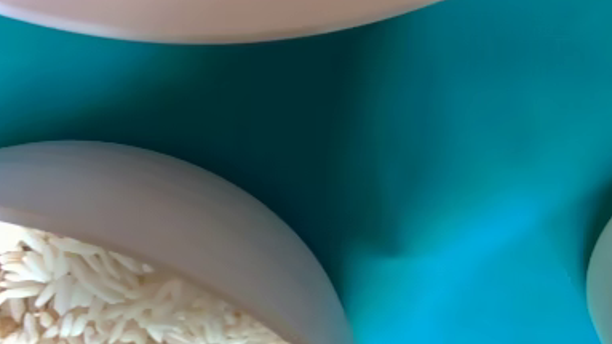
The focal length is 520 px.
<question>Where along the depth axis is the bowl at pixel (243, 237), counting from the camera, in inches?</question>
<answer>3.2 inches.</answer>
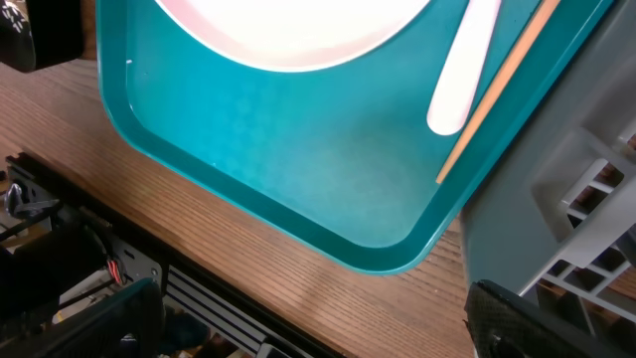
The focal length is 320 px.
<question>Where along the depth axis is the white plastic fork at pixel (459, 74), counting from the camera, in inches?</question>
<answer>7.0 inches.</answer>
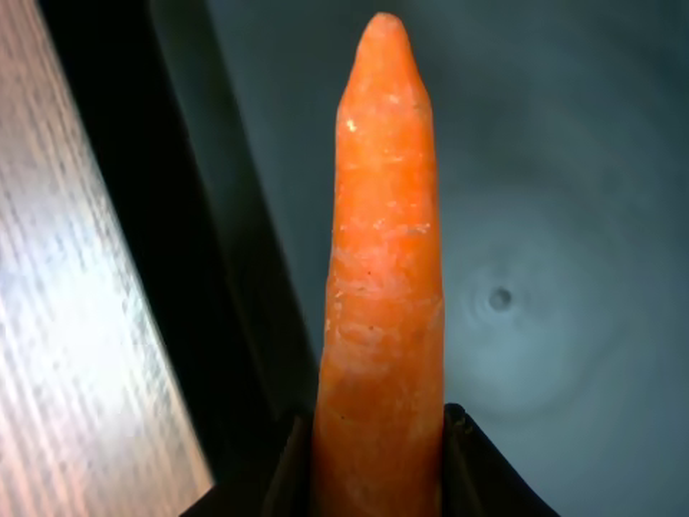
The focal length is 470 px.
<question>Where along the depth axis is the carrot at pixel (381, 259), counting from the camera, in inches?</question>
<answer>3.2 inches.</answer>
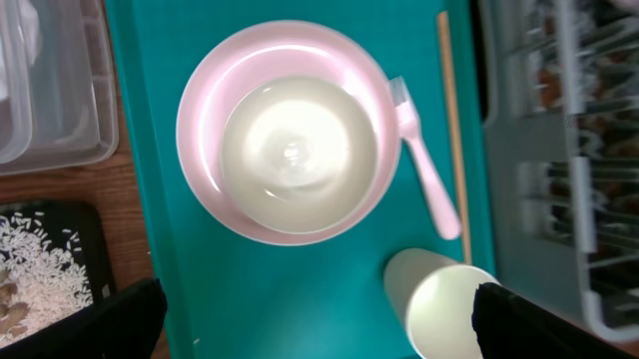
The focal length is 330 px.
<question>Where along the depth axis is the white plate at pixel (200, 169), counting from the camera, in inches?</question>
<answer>10.8 inches.</answer>
